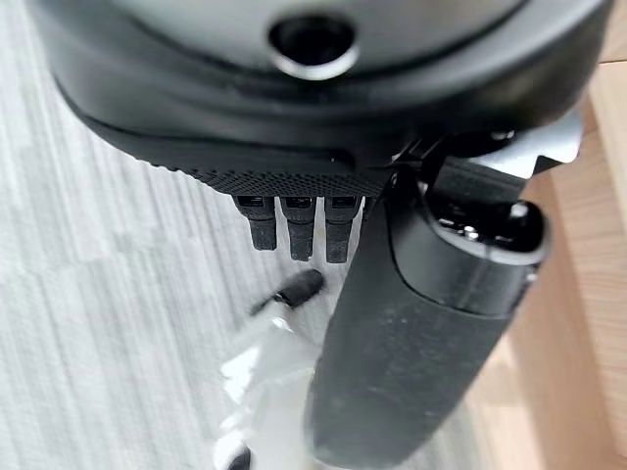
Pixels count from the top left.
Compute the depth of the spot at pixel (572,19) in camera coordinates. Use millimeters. 43 mm
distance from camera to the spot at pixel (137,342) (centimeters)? 62 cm
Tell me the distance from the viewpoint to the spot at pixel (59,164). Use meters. 0.61 m
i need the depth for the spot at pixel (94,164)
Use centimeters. 62 cm
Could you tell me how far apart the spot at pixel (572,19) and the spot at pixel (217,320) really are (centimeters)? 70 cm
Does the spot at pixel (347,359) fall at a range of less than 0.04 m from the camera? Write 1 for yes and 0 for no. 0
